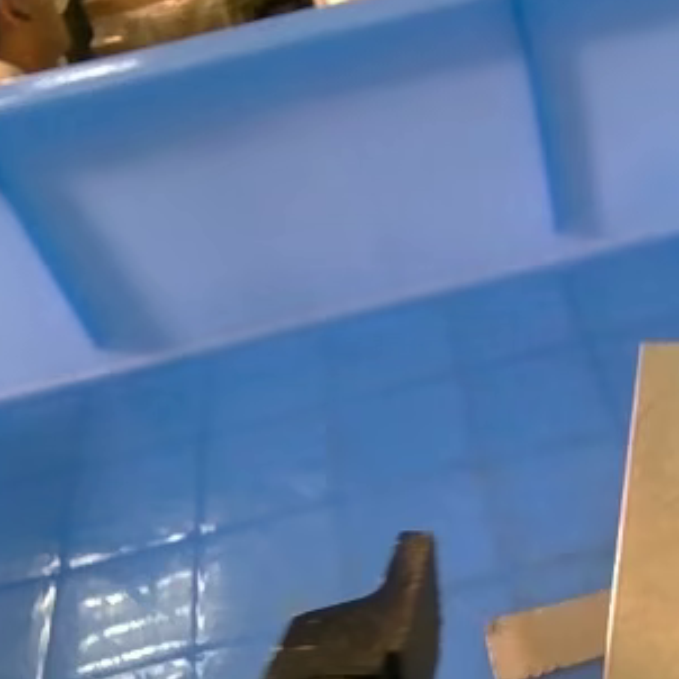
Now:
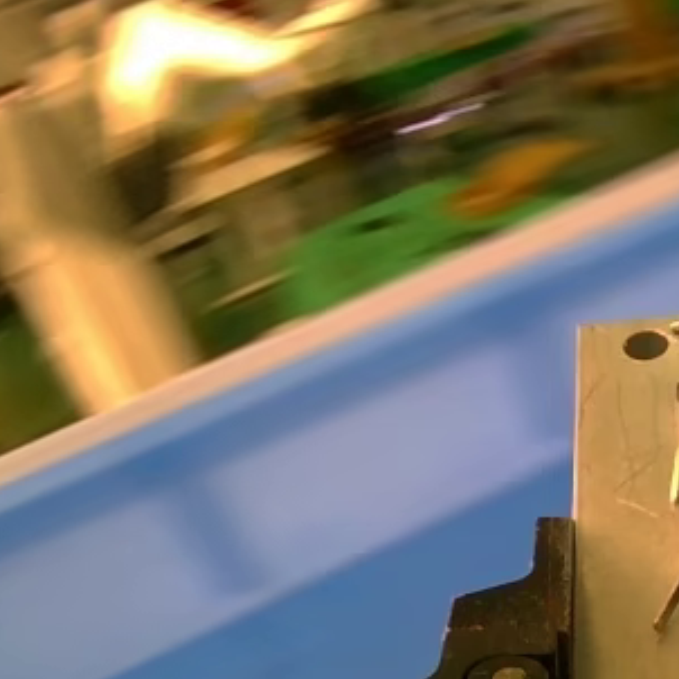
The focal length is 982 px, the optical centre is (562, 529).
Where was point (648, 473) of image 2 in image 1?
moved
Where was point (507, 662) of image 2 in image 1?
on the gripper
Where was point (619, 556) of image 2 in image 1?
moved
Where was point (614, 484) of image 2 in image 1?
moved
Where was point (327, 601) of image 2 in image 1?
out of view
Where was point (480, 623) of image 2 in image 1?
on the gripper
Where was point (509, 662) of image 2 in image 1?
on the gripper
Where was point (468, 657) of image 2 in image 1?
on the gripper
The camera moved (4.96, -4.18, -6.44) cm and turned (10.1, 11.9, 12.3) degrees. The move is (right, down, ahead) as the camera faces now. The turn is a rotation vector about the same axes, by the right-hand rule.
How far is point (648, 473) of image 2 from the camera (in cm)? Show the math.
Match in image 1: it moved, so can't triangulate
Depth by eye ~ 16.9 cm
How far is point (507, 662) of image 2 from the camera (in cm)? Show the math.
Match in image 1: it moves with the camera, so can't triangulate
Depth by eye ~ 12.4 cm
